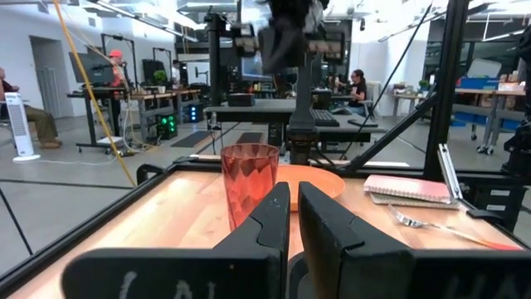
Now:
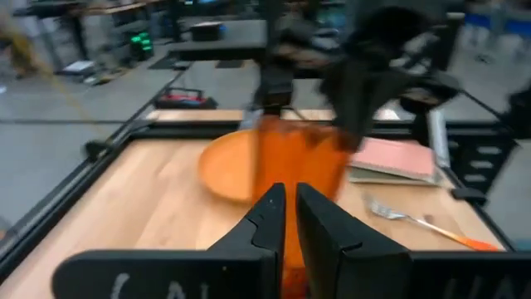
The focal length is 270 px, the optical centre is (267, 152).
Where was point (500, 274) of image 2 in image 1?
on the gripper
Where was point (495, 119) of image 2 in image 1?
[501, 169]
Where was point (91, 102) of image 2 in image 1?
[115, 171]
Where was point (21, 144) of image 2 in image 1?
[43, 203]
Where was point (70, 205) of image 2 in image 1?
[127, 205]
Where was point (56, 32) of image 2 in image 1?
[97, 113]
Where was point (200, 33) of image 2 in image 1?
[236, 100]
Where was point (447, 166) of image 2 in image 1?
[461, 197]
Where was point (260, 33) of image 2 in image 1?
[288, 104]
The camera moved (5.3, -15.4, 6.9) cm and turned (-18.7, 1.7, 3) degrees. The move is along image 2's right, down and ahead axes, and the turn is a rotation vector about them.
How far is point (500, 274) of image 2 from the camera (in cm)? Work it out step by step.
Match in image 1: it moves with the camera, so can't triangulate
Estimated depth ≈ 3.5 cm
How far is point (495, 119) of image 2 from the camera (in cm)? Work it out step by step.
Match in image 1: (501, 169)
Lens distortion: small
With the camera's turn undone = (501, 169) rotated by (18.7, -1.7, -3) degrees = (495, 67)
Shift in y = 67 − 119 = -52 px
Pixels from centre = 67 − 152 = -85 px
Depth = (focal length × move down − pixels from centre × move ahead) ÷ shift = (270 × (-15.4) − (-85) × 6.9) ÷ (-52) = (-4158 − (-586.5)) ÷ (-52) = -3571.5 ÷ (-52) = 68.7 cm
